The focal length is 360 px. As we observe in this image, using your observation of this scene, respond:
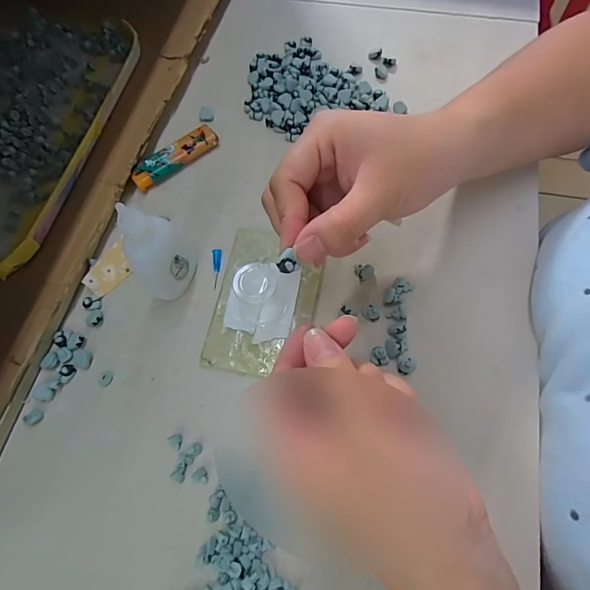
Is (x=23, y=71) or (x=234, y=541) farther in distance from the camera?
(x=23, y=71)

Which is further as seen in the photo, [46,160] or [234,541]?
[46,160]

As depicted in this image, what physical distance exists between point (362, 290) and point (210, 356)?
11.7cm

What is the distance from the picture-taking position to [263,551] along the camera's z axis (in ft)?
0.670

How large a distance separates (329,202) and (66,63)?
307mm

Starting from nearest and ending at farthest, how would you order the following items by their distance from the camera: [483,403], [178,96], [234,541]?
1. [234,541]
2. [483,403]
3. [178,96]

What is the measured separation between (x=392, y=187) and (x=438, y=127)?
0.159ft

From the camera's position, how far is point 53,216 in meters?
0.275

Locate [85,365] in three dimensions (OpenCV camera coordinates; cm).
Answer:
(-14.6, 4.9, 25.1)

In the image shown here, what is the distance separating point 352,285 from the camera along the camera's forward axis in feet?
0.865

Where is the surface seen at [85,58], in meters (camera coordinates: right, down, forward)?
(-0.196, -0.221, 0.339)

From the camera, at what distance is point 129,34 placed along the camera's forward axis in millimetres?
340

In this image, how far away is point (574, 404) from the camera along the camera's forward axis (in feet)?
0.671

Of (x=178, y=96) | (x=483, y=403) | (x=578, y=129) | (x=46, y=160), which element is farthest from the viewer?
(x=178, y=96)

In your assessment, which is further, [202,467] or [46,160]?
[46,160]

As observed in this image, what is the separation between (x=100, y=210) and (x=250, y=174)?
0.121 metres

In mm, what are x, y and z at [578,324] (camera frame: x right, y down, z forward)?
(164, 17, 209)

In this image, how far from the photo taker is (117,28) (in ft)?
1.131

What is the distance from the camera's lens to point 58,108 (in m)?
0.318

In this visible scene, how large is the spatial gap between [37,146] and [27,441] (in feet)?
0.758

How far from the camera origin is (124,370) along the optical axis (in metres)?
0.250

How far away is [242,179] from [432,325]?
0.189 metres

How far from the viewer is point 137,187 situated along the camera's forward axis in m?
0.299
